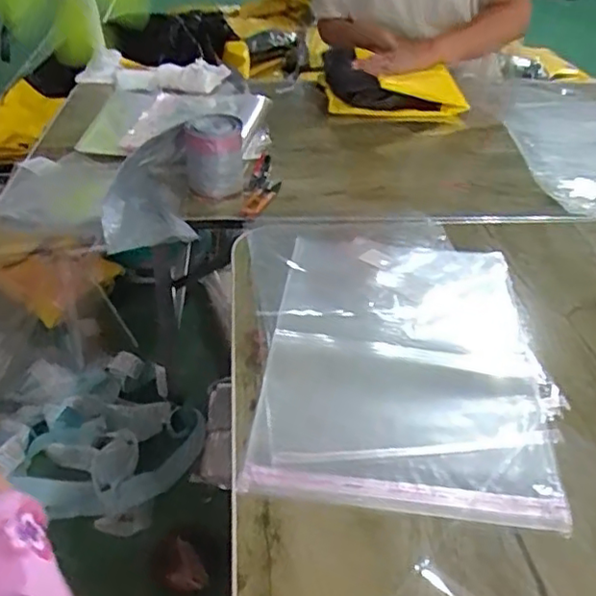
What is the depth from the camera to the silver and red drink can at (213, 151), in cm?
85.1
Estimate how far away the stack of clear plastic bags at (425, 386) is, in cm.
63.4
